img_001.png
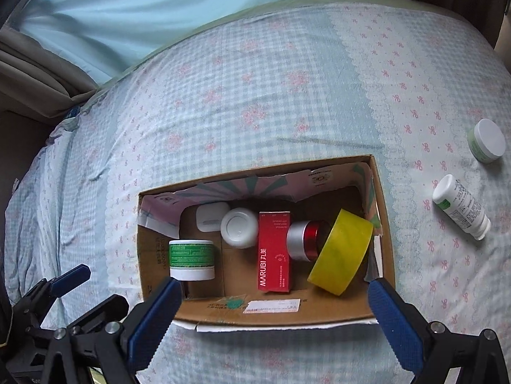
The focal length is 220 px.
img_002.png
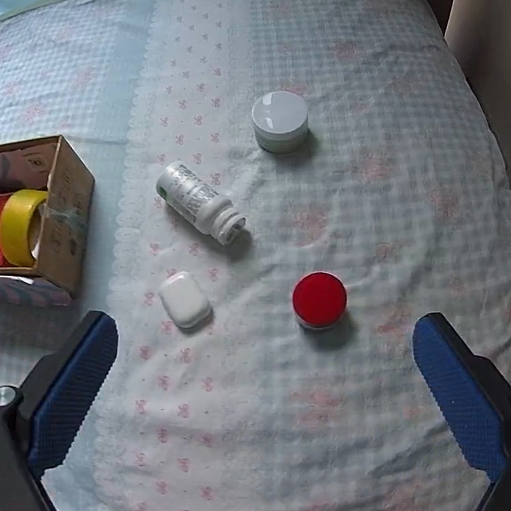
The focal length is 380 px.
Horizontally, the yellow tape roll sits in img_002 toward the left.
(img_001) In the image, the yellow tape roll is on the right.
